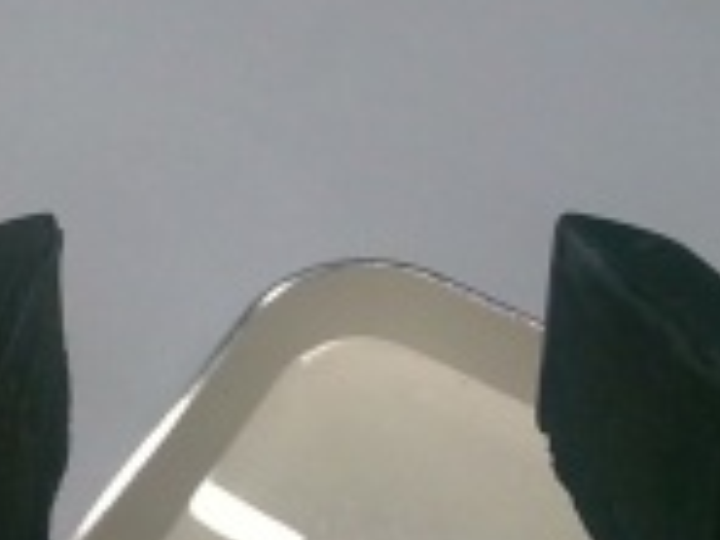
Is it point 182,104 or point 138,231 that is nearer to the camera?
point 138,231

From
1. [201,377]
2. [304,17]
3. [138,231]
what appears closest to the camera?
[201,377]

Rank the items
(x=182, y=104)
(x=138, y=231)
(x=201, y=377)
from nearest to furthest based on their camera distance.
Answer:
1. (x=201, y=377)
2. (x=138, y=231)
3. (x=182, y=104)

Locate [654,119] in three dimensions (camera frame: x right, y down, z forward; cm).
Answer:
(7.7, -4.0, 29.3)

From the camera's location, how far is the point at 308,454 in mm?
219

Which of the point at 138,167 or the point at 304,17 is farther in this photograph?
the point at 304,17

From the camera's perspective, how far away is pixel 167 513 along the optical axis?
0.20 metres

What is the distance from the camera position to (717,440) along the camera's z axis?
0.08 meters

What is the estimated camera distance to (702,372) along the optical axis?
7.7 centimetres

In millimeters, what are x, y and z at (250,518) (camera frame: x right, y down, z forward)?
(-22, 49, 209)

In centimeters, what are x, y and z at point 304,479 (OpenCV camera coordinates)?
(-1.2, 4.2, 21.5)

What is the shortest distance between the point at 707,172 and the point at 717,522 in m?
0.22

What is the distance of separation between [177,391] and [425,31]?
13.7 centimetres

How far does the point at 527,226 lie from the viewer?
264 millimetres

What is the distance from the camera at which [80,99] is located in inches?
10.80

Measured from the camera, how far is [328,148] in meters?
0.27

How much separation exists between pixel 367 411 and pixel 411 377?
1.3 cm

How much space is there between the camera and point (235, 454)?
0.22 m

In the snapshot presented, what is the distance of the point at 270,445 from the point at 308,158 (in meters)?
0.08

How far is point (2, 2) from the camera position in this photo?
0.30 meters

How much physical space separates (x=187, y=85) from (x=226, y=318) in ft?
0.25

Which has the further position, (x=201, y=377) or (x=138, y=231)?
(x=138, y=231)
